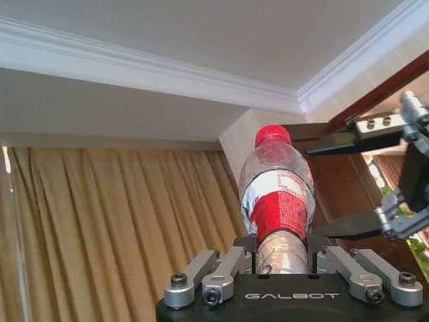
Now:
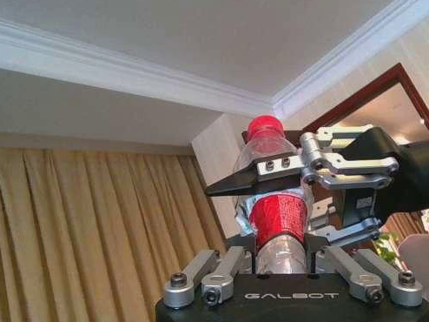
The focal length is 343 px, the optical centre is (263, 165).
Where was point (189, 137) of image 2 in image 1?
[217, 132]
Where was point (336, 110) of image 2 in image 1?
[363, 100]
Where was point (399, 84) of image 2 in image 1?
[428, 72]
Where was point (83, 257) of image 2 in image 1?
[121, 251]
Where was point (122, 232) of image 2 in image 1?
[155, 227]
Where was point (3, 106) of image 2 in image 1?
[45, 110]
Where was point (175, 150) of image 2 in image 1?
[203, 146]
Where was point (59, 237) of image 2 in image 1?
[98, 232]
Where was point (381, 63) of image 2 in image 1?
[409, 51]
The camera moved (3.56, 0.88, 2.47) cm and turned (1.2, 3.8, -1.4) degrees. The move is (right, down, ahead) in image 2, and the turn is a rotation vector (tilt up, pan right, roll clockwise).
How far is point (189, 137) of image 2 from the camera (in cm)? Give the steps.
Same point in image 1: (217, 132)
Lens distortion: small
With the camera's turn undone = (217, 132) rotated by (-1.2, -3.8, 1.4) degrees = (194, 138)
Disparity in x = 194 - 189 = 5 px, too small to triangulate
Depth ~ 272.6 cm
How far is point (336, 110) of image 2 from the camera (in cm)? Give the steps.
Same point in image 1: (363, 100)
Lens distortion: small
With the camera's turn undone = (363, 100) rotated by (-1.2, -3.8, 1.4) degrees = (340, 111)
Disparity in x = 340 - 336 = 4 px, too small to triangulate
Depth ~ 278.4 cm
